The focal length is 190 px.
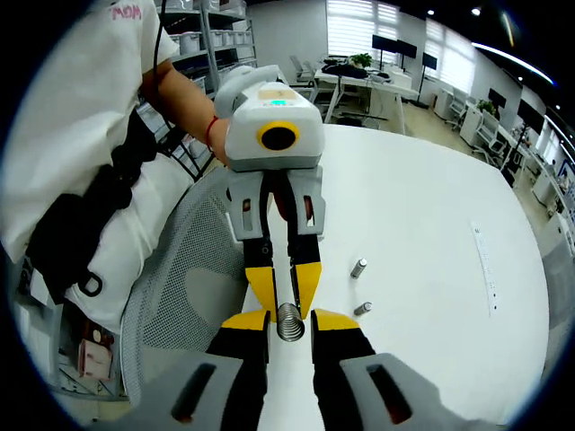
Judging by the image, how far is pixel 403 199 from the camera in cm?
43.6

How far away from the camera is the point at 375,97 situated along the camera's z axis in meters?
2.122

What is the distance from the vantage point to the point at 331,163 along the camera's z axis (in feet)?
1.750

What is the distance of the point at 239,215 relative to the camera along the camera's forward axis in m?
0.148

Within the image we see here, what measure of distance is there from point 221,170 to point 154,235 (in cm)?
18.3

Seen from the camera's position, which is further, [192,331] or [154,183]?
[192,331]

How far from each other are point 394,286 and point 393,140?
586mm

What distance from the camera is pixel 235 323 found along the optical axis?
8.3cm

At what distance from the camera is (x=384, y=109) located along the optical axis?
222.5 cm

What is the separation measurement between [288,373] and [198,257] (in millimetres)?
255

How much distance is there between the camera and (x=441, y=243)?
34.8 cm

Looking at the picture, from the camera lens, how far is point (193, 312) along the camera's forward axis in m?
0.264

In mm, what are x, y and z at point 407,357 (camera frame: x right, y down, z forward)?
(204, 239, 221)

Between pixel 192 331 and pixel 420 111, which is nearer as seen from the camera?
pixel 192 331

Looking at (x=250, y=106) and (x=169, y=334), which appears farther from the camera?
(x=169, y=334)

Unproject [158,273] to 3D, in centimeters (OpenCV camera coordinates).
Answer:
(-20.1, 7.7, 22.7)

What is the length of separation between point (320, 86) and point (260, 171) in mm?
2287

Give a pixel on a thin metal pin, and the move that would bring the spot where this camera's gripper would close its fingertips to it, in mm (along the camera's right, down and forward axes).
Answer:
[359, 268], offset (107, 13, 164)
